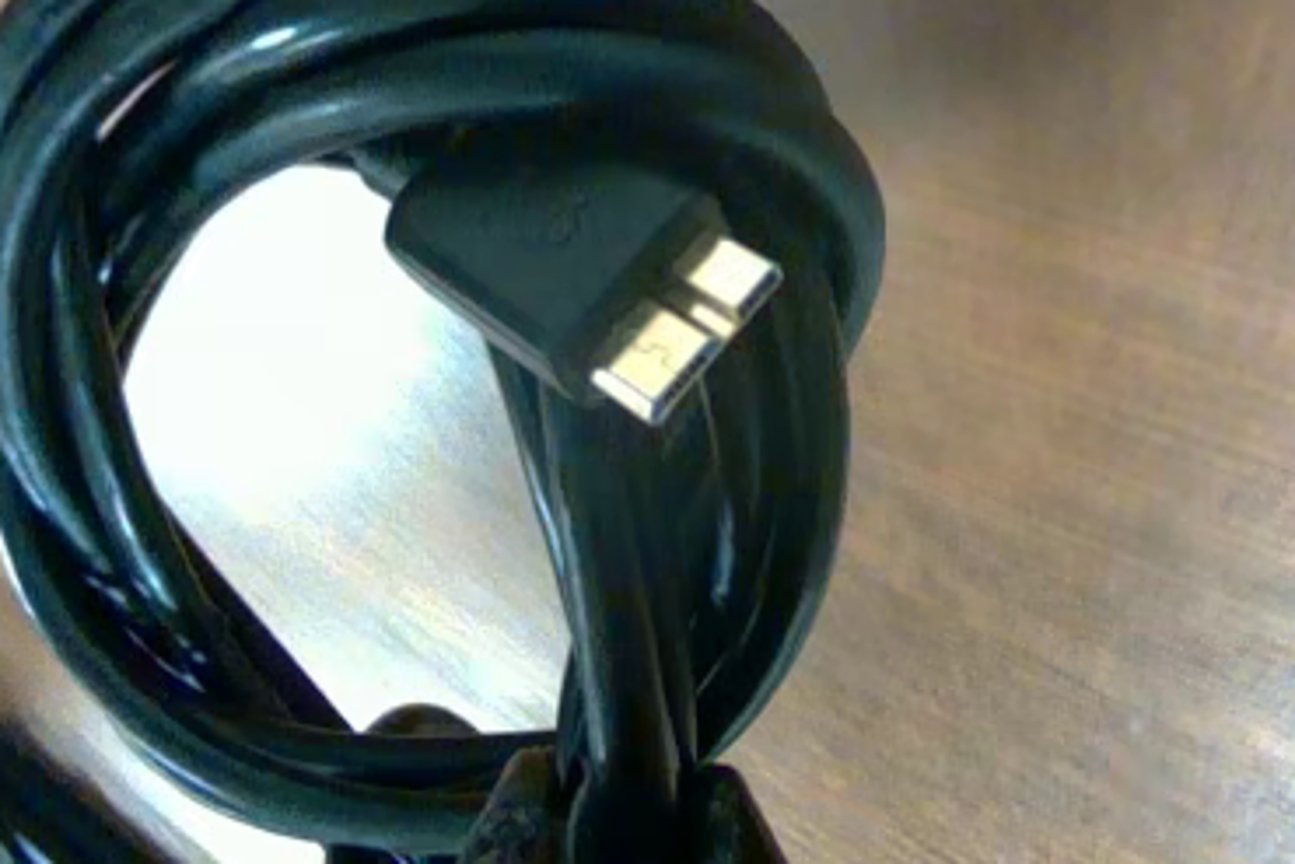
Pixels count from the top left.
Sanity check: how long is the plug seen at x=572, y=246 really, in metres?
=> Probably 0.024 m.
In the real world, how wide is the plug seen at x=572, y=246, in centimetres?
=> 1.6 cm or so.
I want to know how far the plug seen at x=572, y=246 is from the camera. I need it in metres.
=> The plug seen at x=572, y=246 sits about 0.077 m away.
